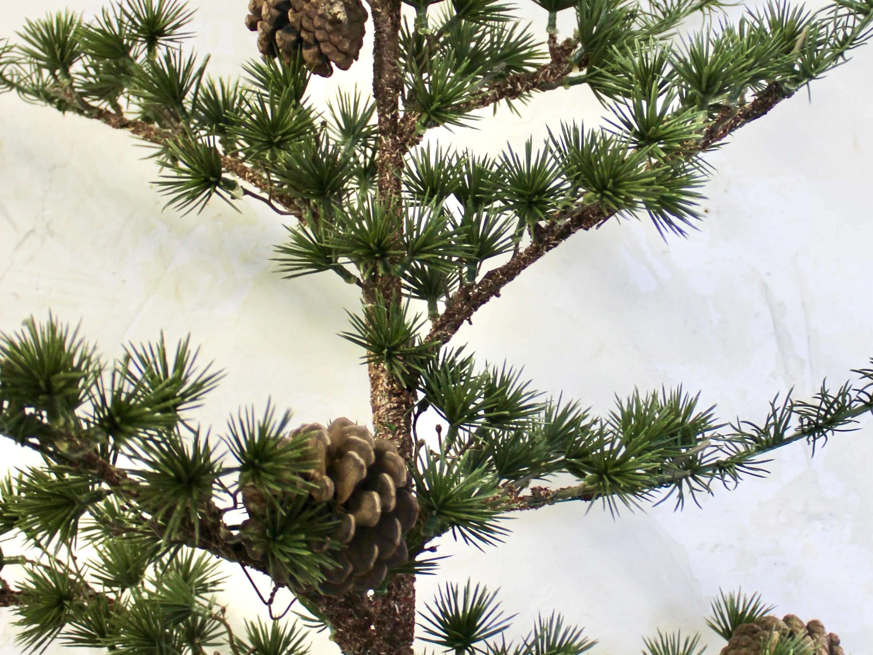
The estimated width of the open pine cone at (358, 502) is 5.1 cm.
Relative to the camera, the open pine cone at (358, 502) sits at a depth of 61.7 cm.
